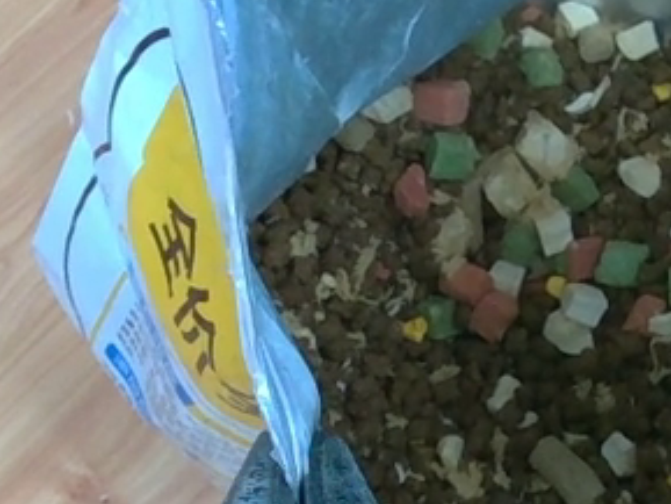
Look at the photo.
Prompt: does the camera sit more than 7in from the surface at (x=33, y=458)
Answer yes or no.
Response: yes

Prompt: does the camera sit more than 30in from the surface at (x=500, y=233)
Answer yes or no.
Response: no

Prompt: does the camera sit more than 5.9in from the surface at (x=358, y=240)
Answer yes or no.
Response: yes

Prompt: does the camera sit more than 8in from the surface at (x=616, y=105)
Answer yes or no.
Response: yes

Prompt: does the camera sit more than 6.2in from the surface at (x=326, y=312)
Answer yes or no.
Response: yes

Prompt: does the camera sit more than 9.4in from the surface at (x=3, y=354)
Answer yes or no.
Response: yes

Prompt: How far is the surface at (x=521, y=224) from where the picture was taken in inches?
Response: 13.0

Prompt: Not the pixel distance, the real one: how far is the surface at (x=3, y=354) from the surface at (x=500, y=233) in inches?
Response: 8.5

